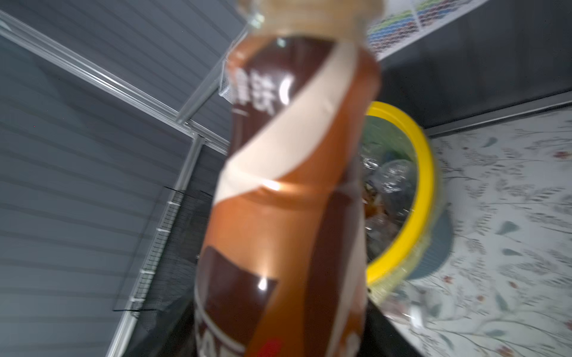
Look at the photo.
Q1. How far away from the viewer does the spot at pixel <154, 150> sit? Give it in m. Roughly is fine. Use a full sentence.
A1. From the viewpoint of this photo, the spot at pixel <154, 150> is 0.70m away.

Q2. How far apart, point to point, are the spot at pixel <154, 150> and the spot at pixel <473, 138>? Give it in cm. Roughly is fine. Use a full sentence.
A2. A straight line from the spot at pixel <154, 150> to the spot at pixel <473, 138> would be 90cm long.

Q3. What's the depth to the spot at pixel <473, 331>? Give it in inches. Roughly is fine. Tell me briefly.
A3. The depth of the spot at pixel <473, 331> is 13in.

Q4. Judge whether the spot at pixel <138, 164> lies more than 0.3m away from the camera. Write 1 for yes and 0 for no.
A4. 1

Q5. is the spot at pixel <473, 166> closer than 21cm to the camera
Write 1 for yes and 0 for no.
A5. 0

